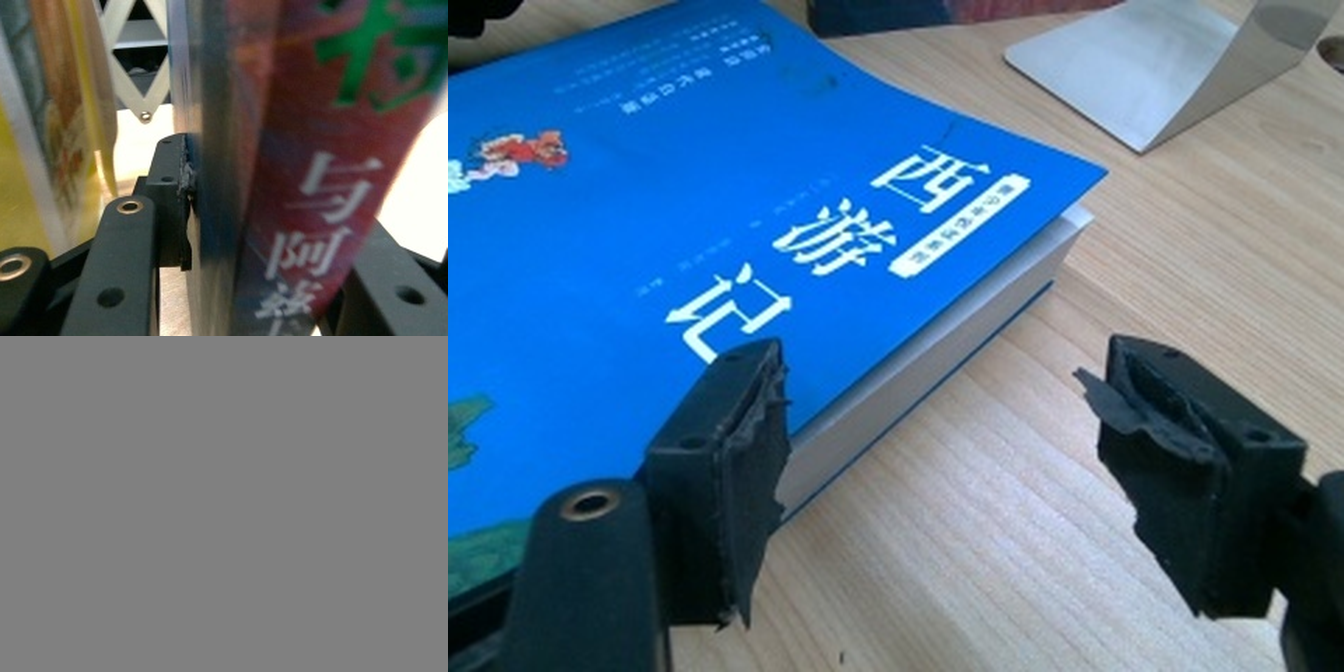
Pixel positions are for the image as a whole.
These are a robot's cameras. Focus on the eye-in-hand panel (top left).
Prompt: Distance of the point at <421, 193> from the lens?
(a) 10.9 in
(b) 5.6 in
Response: a

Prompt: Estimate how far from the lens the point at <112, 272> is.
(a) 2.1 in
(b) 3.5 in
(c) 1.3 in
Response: a

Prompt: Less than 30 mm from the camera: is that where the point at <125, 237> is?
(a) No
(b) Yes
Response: a

